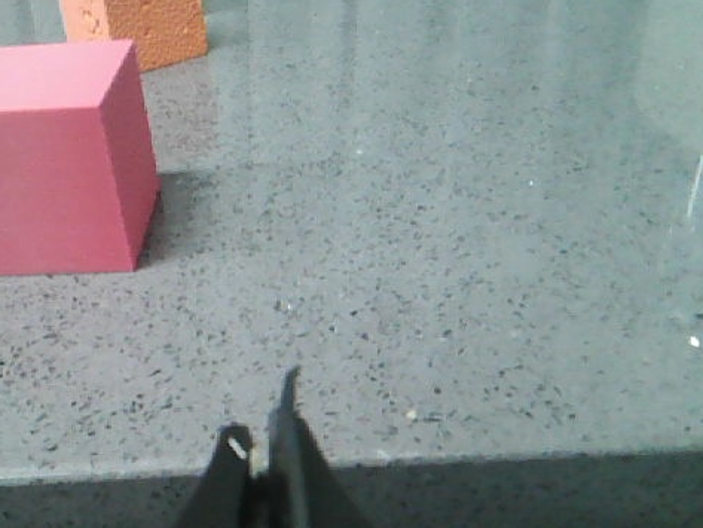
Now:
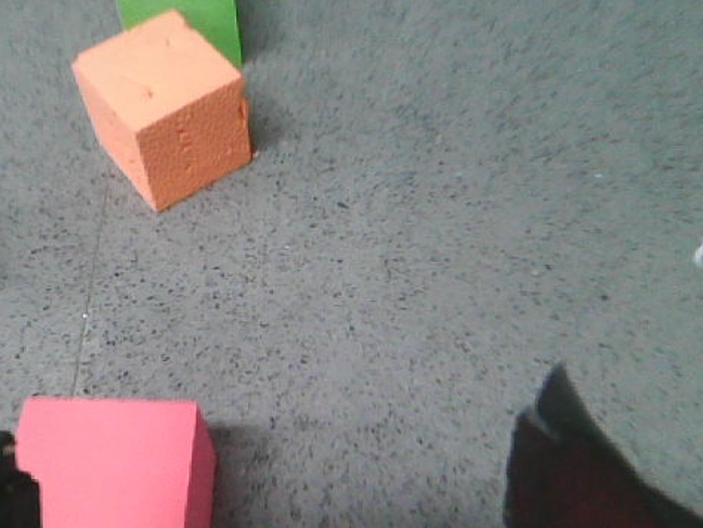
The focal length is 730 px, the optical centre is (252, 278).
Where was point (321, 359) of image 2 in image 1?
[268, 134]
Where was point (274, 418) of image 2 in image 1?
[220, 165]
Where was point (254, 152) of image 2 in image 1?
[210, 48]
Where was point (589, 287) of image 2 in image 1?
[520, 84]
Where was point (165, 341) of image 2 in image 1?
hidden
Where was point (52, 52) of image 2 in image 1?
[38, 23]
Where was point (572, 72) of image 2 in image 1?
[490, 1]
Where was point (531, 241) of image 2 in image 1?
[464, 69]
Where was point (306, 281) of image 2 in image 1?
[255, 100]
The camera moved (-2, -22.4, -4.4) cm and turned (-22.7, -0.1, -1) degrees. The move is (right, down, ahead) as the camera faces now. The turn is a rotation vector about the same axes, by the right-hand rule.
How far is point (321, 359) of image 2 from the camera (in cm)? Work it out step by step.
In image 1: (268, 134)
Lens distortion: small
With the camera's turn undone = (268, 134) rotated by (22.7, 0.1, 1) degrees = (278, -211)
Disparity in y = -211 − 359 = -570 px
Pixels from centre = -211 − 278 = -489 px
Depth = (focal length × move down − pixels from centre × move ahead) ÷ disparity = (730 × (-22.4) − (-489) × (-4.4)) ÷ (-570) = (-16352 − 2151.6) ÷ (-570) = -18503.6 ÷ (-570) = 32.5 cm
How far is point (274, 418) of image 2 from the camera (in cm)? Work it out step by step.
In image 1: (220, 165)
Lens distortion: small
With the camera's turn undone = (220, 165) rotated by (22.7, 0.1, 1) degrees = (221, -170)
Disparity in y = -170 − 418 = -588 px
Pixels from centre = -170 − 278 = -448 px
Depth = (focal length × move down − pixels from centre × move ahead) ÷ disparity = (730 × (-22.4) − (-448) × (-4.4)) ÷ (-588) = (-16352 − 1971.2) ÷ (-588) = -18323.2 ÷ (-588) = 31.2 cm
